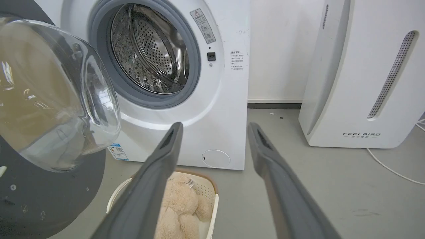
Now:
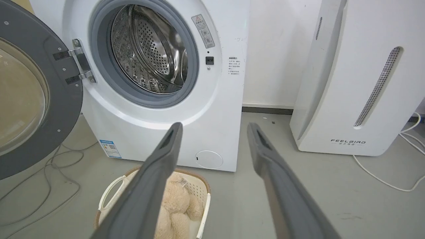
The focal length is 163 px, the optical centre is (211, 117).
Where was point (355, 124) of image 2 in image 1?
[368, 116]
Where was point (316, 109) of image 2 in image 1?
[326, 101]
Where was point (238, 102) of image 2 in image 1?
[243, 99]
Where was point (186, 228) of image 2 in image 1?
[195, 230]
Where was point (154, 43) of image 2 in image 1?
[156, 43]
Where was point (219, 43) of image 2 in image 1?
[220, 38]
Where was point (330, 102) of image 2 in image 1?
[341, 94]
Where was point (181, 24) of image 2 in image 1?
[179, 20]
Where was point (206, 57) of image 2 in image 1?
[208, 53]
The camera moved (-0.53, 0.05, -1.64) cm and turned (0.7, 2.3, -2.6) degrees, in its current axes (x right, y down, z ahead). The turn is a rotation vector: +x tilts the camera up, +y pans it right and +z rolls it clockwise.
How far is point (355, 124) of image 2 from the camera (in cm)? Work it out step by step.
Same point in image 1: (368, 116)
Lens distortion: too large to triangulate
Estimated depth ≈ 64.4 cm
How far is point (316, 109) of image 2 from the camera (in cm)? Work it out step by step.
Same point in image 1: (326, 101)
Lens distortion: small
Without the rotation = (326, 101) rotated by (-0.7, -2.3, 2.6) degrees = (317, 108)
Shift in x = 317 − 316 = 1 px, too small to triangulate
Estimated depth ≈ 67.7 cm
